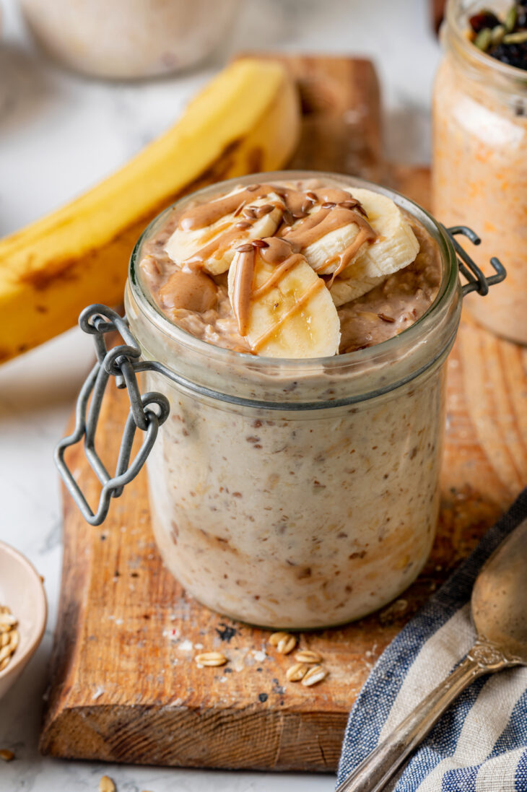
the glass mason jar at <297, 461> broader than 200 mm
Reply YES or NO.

NO.

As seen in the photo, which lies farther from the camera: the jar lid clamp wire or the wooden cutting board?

wooden cutting board

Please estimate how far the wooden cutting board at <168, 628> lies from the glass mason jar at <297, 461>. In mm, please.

80

